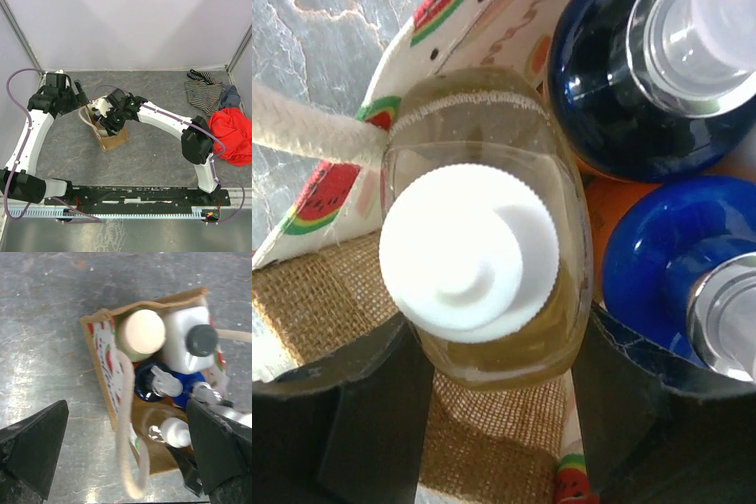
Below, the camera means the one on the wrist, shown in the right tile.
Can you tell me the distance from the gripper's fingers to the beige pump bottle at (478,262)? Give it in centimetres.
7.6 centimetres
